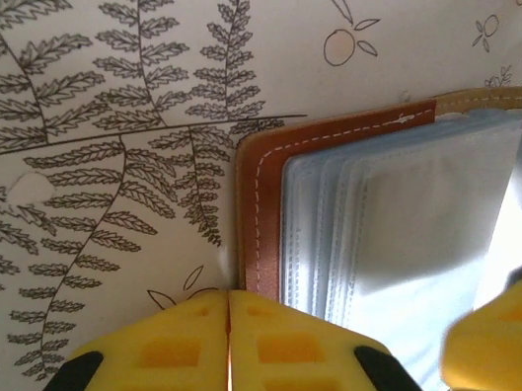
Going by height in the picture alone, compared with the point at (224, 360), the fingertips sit higher.
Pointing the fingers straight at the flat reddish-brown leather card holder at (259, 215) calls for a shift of 7 mm right and 26 mm up.
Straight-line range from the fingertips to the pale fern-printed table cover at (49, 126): 59 mm.
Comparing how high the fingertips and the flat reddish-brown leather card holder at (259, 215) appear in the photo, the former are lower.
